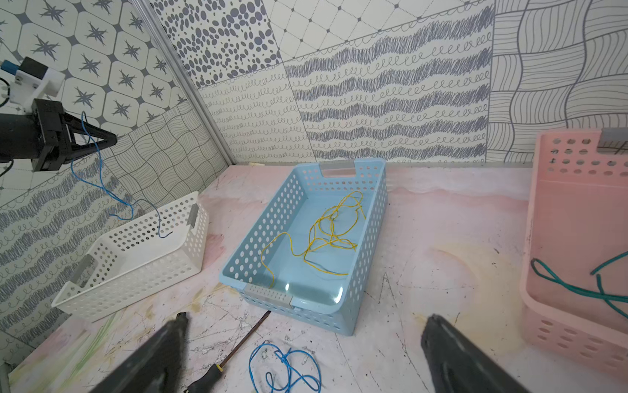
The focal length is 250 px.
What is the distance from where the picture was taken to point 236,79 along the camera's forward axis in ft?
2.283

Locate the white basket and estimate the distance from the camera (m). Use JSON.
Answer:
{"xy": [133, 276], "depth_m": 0.481}

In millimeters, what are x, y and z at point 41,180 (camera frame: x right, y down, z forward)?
(-625, -34, 533)

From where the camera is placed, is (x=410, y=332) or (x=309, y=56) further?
(x=309, y=56)

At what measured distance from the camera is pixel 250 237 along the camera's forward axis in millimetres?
438

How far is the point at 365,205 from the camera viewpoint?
0.514 meters

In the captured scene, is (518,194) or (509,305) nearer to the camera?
(509,305)

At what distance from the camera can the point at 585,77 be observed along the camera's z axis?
1.261ft

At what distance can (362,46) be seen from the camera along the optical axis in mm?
491

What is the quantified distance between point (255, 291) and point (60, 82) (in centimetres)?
42.2

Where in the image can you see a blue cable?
[100,166]

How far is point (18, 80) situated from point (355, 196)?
567mm

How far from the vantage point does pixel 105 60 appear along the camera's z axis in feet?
2.021

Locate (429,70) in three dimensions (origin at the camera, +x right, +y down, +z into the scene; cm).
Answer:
(21.3, -21.8, 46.5)

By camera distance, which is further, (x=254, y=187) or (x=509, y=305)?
(x=254, y=187)

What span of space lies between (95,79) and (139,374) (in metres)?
0.810

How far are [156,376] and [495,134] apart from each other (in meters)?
0.587

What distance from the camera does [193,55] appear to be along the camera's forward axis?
71.4 cm

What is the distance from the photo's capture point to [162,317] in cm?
47.0
